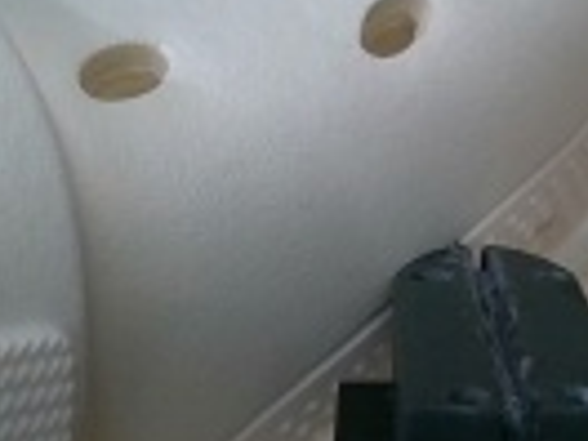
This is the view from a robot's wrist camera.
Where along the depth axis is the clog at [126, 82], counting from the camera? 3.6 in
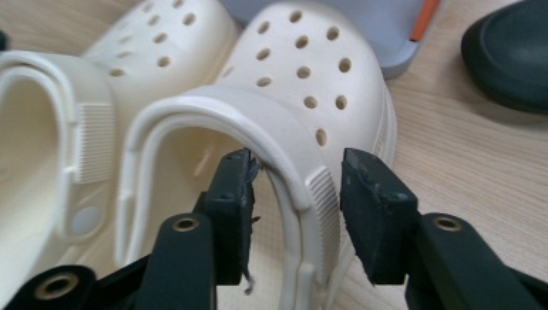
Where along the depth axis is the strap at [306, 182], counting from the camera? 3.7 in
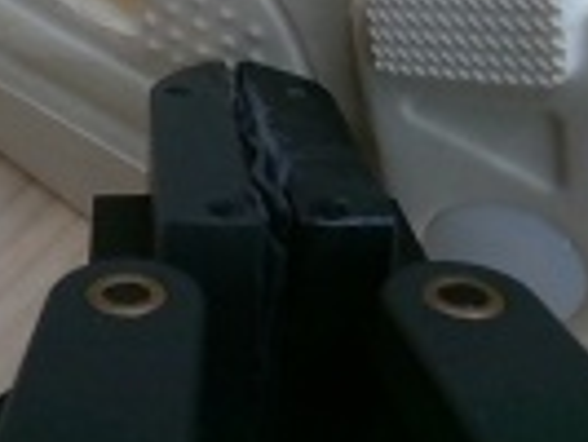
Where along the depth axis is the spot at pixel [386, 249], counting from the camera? 3.1 in
